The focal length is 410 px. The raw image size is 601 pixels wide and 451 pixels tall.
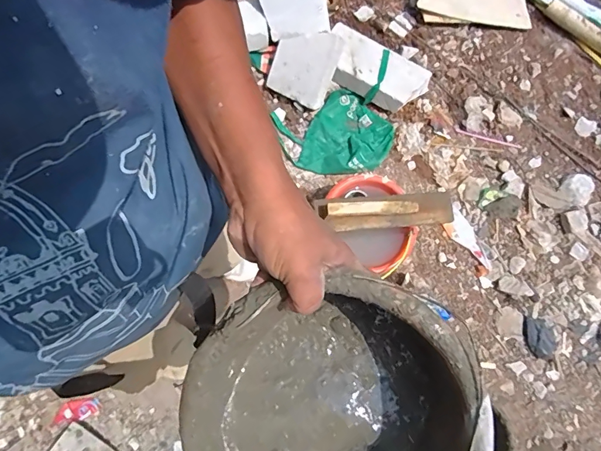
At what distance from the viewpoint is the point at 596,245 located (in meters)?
1.387

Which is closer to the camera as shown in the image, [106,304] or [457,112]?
[106,304]

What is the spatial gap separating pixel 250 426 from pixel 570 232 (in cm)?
141.2

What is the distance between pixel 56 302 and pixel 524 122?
1.671 metres

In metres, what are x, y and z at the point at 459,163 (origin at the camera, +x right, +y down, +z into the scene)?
(0.583, -0.226, 1.471)

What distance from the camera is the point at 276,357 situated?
0.421 m

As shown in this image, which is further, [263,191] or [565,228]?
[565,228]

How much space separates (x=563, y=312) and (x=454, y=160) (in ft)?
2.085

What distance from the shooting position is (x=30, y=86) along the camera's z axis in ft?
0.608

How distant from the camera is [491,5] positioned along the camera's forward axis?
1.658 meters

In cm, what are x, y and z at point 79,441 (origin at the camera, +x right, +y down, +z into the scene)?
(-61.9, 60.6, 121.0)

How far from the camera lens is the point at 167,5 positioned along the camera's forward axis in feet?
0.763

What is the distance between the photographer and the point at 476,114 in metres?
1.490

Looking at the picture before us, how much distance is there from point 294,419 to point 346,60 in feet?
4.345

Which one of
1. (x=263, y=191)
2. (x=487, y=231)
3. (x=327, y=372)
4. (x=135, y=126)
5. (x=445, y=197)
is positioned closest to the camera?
(x=135, y=126)

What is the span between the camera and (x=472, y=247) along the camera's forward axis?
1.387m

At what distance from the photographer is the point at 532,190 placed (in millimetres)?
1426

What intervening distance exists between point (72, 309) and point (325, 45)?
4.222 ft

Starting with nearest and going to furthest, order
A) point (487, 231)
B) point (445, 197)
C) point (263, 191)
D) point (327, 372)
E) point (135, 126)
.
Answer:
point (135, 126), point (263, 191), point (327, 372), point (445, 197), point (487, 231)

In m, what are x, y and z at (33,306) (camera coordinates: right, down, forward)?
(-0.167, 0.051, 0.272)

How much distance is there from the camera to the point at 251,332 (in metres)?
0.354

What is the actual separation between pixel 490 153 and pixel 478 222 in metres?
0.280

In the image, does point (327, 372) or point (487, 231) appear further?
point (487, 231)
